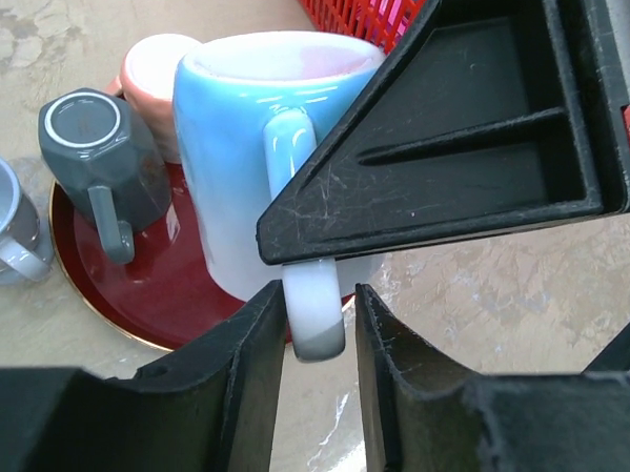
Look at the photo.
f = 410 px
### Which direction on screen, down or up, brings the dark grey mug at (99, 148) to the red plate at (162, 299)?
Down

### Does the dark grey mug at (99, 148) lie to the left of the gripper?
Yes

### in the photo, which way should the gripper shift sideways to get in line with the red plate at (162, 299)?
Left

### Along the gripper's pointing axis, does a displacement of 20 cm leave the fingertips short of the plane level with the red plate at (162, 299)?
No

